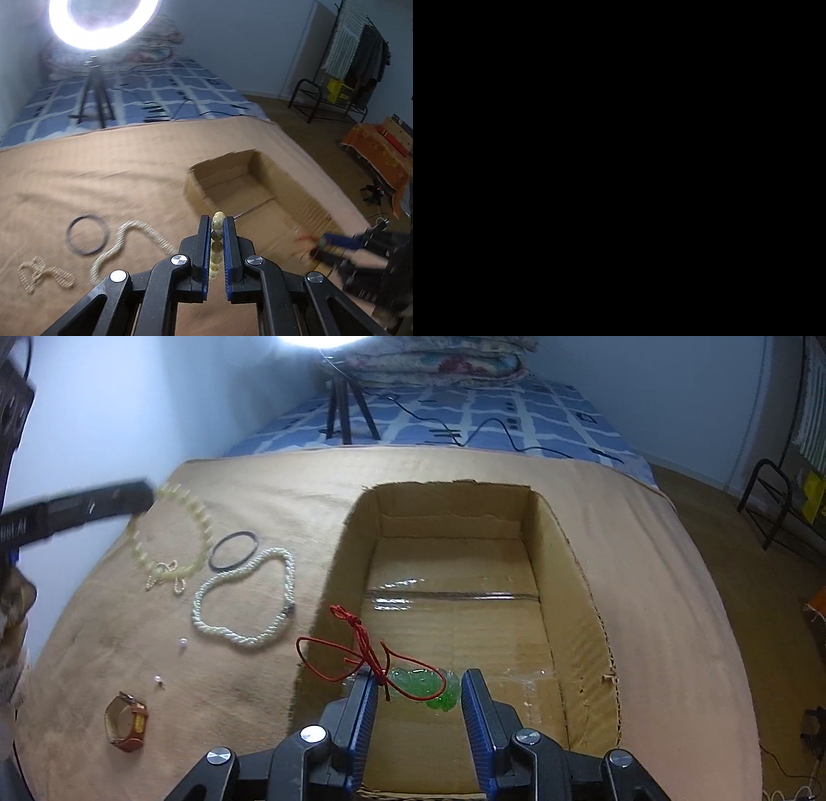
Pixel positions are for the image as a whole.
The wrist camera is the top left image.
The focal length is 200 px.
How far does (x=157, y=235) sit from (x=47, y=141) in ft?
1.246

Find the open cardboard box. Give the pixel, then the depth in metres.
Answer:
(240, 188), 0.385 metres

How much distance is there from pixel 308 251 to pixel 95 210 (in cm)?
37.4

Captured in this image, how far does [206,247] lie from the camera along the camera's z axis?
90 millimetres

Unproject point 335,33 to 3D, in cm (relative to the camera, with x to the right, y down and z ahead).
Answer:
(119.2, -128.5, 121.7)

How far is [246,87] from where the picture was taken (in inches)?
73.86

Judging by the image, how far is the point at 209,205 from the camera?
0.264 metres

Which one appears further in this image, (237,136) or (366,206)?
(366,206)

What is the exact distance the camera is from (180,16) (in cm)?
115.1

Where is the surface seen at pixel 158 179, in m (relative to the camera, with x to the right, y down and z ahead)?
(-0.091, 0.022, 0.367)

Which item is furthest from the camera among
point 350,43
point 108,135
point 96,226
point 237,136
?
point 350,43

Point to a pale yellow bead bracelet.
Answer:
(216, 242)

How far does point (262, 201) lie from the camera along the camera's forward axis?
368 millimetres

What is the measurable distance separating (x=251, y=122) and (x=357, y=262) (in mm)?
511

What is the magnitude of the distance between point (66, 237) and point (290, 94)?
2.447 metres

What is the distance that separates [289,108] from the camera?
1907 mm

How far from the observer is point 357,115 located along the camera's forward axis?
239.1 cm

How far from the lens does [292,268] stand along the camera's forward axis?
265 mm

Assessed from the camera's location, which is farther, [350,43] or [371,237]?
[350,43]
